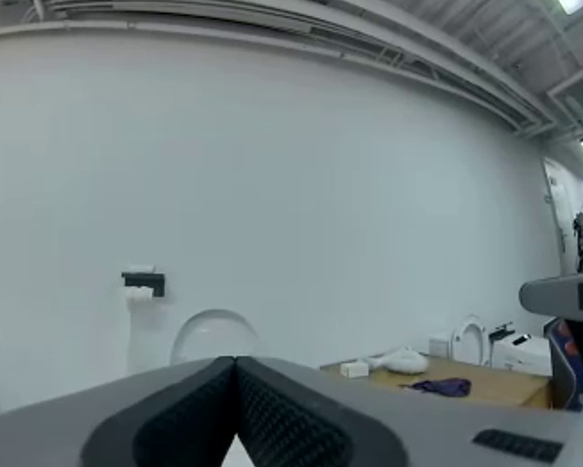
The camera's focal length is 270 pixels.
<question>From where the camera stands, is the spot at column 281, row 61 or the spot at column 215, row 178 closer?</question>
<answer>The spot at column 215, row 178</answer>
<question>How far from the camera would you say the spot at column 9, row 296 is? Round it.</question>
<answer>74 centimetres</answer>
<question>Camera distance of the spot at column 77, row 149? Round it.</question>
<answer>97 centimetres</answer>
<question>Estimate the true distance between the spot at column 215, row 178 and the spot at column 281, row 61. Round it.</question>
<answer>93 centimetres</answer>
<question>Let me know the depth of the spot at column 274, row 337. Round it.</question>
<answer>121 centimetres</answer>
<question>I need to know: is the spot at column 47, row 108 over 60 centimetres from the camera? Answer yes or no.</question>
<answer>Yes</answer>
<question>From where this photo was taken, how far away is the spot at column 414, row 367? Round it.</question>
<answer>112 centimetres</answer>
